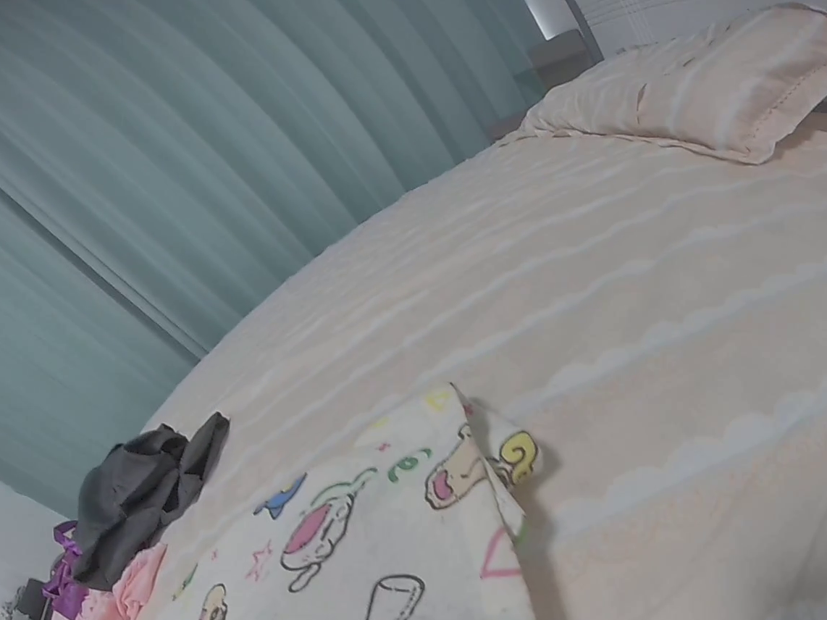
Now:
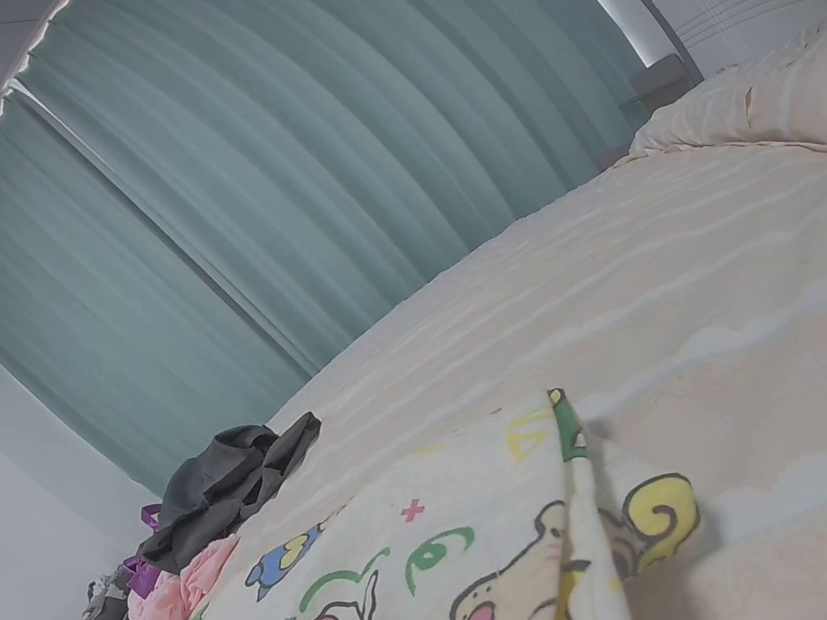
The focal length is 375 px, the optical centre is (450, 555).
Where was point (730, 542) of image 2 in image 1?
[572, 534]
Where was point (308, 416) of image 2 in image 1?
[216, 416]
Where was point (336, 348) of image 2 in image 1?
[223, 326]
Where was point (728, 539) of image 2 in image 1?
[571, 533]
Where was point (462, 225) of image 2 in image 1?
[349, 198]
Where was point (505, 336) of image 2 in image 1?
[406, 347]
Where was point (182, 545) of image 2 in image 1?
[109, 561]
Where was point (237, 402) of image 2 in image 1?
[121, 394]
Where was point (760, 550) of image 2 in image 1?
[592, 535]
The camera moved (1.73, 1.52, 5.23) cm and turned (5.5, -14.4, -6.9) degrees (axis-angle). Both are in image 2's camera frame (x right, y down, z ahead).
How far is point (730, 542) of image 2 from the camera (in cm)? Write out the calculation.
Match in image 1: (572, 534)
Lens distortion: too large to triangulate
Estimated depth ≈ 7.9 cm
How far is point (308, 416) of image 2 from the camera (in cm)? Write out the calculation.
Match in image 1: (216, 416)
Lens distortion: too large to triangulate
Estimated depth ≈ 46.2 cm
